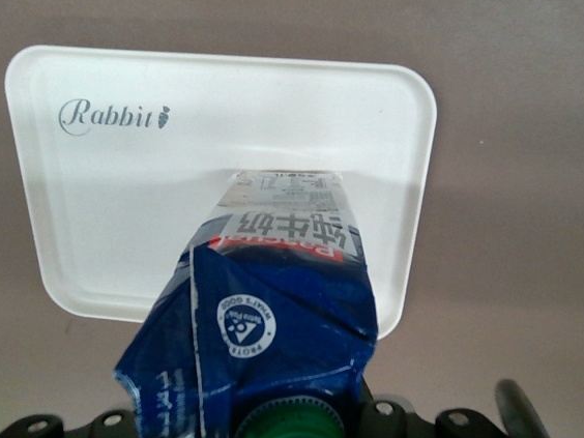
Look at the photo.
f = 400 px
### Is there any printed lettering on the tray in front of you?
Yes, there is.

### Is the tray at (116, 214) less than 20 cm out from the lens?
no

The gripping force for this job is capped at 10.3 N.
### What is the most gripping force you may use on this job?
I may use at most 10.3 N of gripping force.

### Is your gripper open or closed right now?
It looks to be closed around the carton, though the carton hides most of the gripper.

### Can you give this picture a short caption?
A blue and white carton with a green cap is held over a white tray on a brownish-grey surface.

